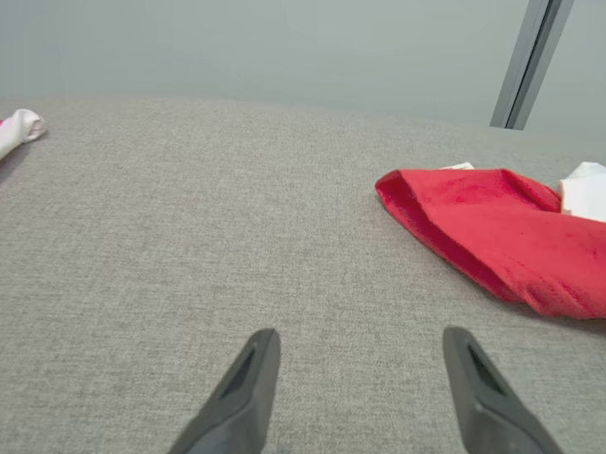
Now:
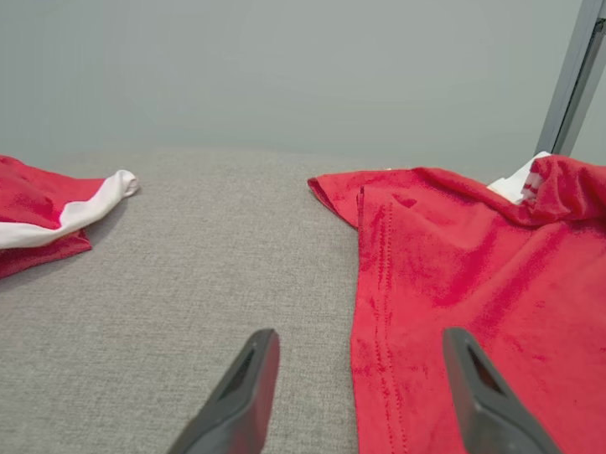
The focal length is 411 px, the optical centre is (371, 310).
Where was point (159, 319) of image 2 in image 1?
[55, 278]
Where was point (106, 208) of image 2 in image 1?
[0, 152]
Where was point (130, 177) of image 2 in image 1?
[33, 117]
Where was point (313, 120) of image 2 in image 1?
[260, 69]
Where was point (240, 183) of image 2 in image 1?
[167, 127]
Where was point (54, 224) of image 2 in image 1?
out of view
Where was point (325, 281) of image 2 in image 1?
[257, 235]
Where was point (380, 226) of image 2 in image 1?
moved
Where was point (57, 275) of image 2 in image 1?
out of view
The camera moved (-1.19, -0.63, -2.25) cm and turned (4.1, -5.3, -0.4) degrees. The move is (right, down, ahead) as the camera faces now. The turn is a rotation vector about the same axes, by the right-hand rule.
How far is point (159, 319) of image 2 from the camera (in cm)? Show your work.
In image 1: (55, 278)
Lens distortion: too large to triangulate
Depth ≈ 20.7 cm
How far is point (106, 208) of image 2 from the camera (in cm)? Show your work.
In image 1: (0, 152)
Lens distortion: too large to triangulate
Depth ≈ 26.6 cm
